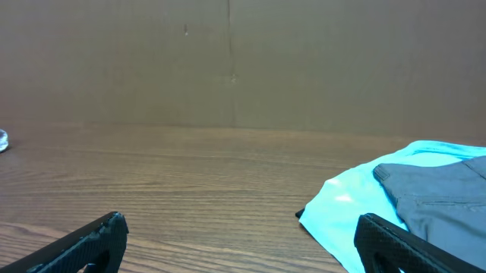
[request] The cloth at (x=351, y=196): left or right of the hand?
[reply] Hmm, right.
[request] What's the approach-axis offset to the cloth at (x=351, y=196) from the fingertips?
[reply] Roughly 230mm ahead of the tips.
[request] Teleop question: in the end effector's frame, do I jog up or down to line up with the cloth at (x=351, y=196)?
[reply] Move the gripper down.
